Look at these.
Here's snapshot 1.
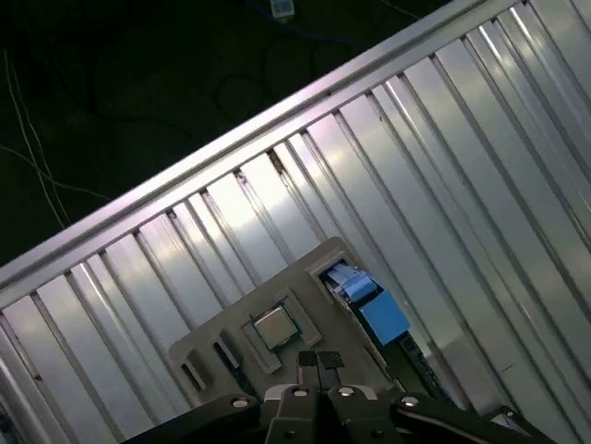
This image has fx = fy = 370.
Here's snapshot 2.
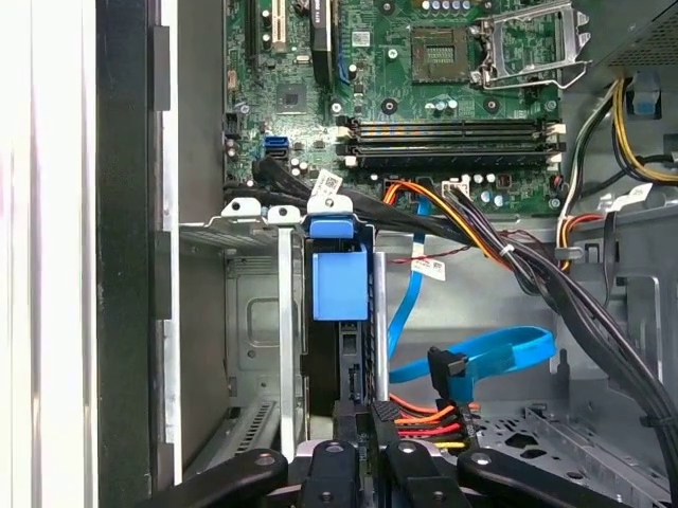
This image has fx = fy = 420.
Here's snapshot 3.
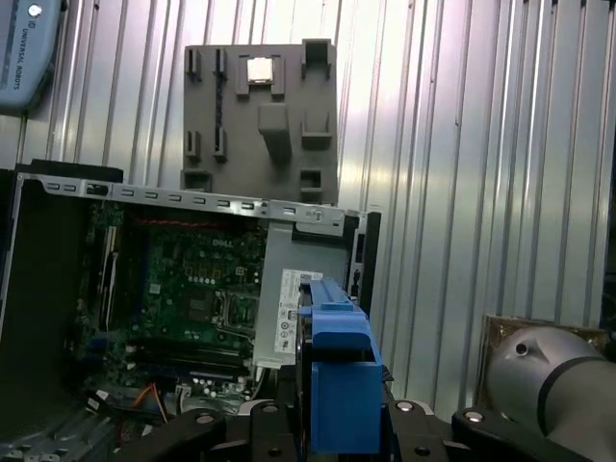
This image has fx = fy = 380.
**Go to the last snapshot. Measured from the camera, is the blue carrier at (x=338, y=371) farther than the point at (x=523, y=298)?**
No

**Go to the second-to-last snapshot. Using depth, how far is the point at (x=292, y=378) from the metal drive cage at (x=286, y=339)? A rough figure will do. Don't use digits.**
Sixteen millimetres

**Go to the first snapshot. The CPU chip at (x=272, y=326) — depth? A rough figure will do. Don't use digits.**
Three hundred fifty-three millimetres

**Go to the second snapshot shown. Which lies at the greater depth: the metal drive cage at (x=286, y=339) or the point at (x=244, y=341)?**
The point at (x=244, y=341)

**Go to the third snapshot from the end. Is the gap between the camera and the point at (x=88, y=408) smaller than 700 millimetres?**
Yes

